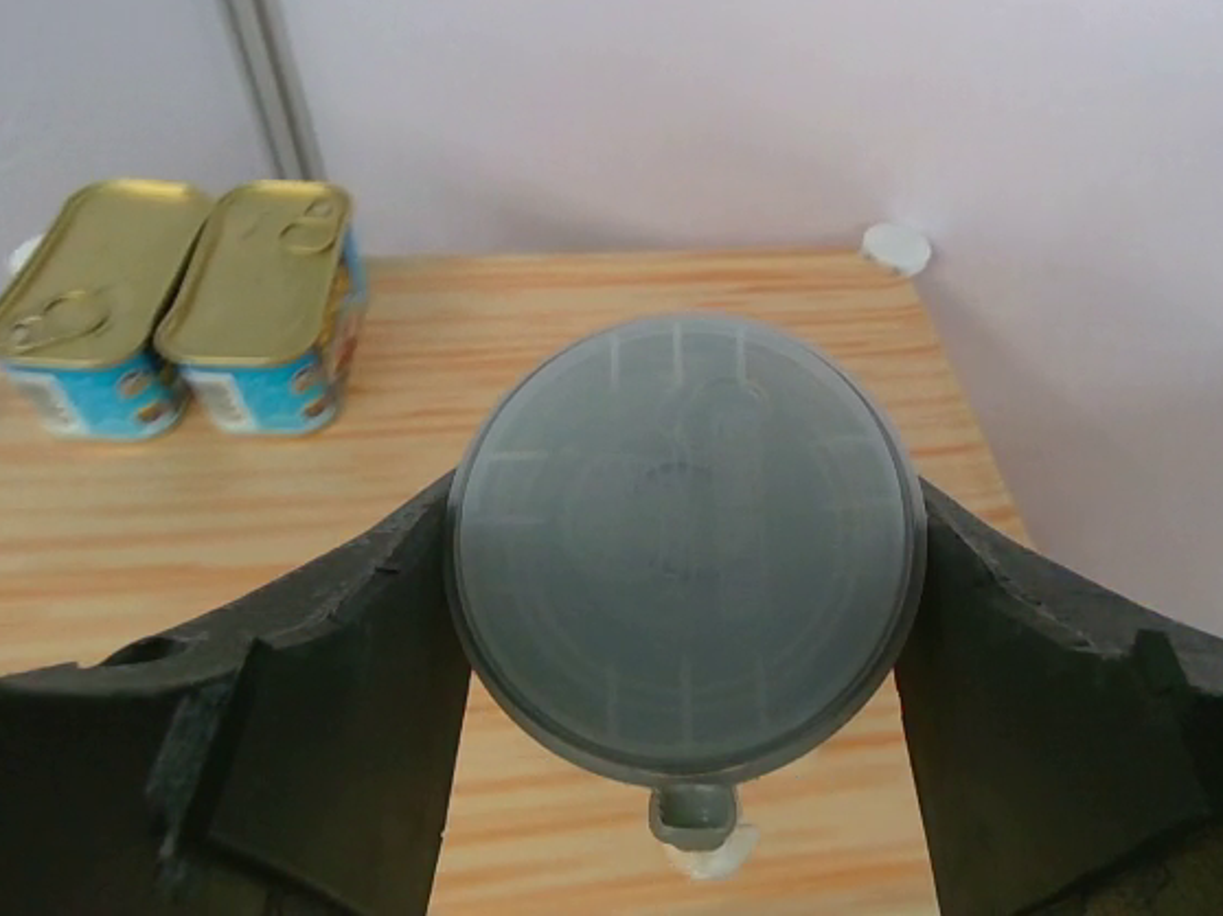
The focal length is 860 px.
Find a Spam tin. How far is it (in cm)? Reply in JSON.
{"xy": [73, 318], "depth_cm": 30.5}
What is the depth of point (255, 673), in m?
0.067
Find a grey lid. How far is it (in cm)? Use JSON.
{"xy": [687, 511], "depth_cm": 11.4}
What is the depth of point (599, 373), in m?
0.122
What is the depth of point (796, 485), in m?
0.115
